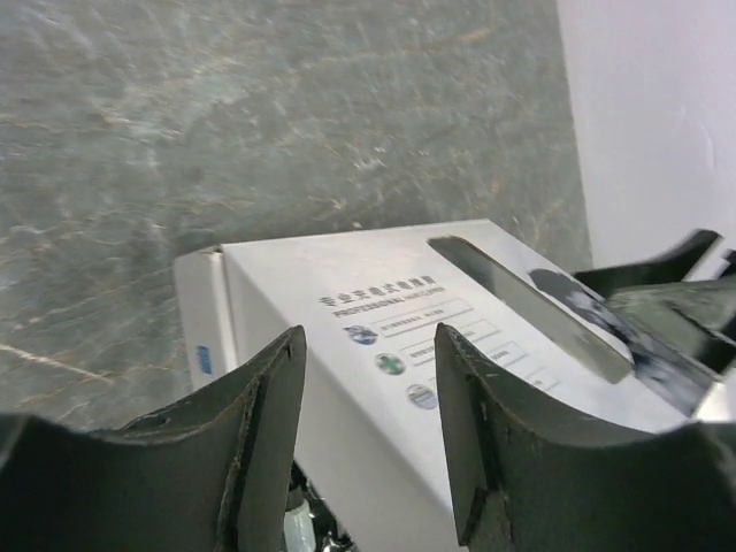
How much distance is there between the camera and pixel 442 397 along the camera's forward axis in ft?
0.423

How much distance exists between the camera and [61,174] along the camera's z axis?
0.234 metres

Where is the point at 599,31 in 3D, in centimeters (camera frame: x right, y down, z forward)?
(34.9, -38.3, 69.1)

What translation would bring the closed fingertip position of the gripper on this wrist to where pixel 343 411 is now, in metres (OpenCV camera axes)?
(-0.011, 0.034, 0.030)

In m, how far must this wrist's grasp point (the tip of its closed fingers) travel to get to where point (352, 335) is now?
0.057

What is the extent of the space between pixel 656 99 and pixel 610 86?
0.228 feet

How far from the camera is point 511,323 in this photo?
0.258m

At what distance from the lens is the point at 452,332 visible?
133mm

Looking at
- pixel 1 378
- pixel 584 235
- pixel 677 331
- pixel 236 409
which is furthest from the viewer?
pixel 584 235

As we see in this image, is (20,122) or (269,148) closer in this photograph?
(20,122)

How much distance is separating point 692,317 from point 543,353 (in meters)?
0.122

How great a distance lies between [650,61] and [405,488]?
29.39 inches

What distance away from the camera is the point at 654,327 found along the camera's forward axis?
290 millimetres

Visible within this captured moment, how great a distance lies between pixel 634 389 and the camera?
240 mm

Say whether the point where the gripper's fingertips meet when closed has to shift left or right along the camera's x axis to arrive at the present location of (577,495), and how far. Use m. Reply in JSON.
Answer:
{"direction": "right", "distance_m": 0.025}

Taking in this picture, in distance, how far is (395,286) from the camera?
0.252 meters

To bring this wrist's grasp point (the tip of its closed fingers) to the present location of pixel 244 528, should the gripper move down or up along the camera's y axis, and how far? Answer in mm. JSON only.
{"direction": "down", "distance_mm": 25}

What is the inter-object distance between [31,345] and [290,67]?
250 millimetres

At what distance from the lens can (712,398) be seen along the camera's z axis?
0.849 feet

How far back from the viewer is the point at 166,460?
4.9cm

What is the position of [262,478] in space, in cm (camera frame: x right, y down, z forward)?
(-2.2, 4.0, 8.9)

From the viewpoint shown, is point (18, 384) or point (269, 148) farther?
point (269, 148)

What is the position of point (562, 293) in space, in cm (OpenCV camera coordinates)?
(13.2, 1.1, 31.5)

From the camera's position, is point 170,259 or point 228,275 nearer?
point 228,275

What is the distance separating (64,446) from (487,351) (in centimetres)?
20.7

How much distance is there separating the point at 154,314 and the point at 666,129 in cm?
72.7

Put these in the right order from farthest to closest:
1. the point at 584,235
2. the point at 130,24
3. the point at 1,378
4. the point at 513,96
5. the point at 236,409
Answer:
1. the point at 584,235
2. the point at 513,96
3. the point at 130,24
4. the point at 1,378
5. the point at 236,409
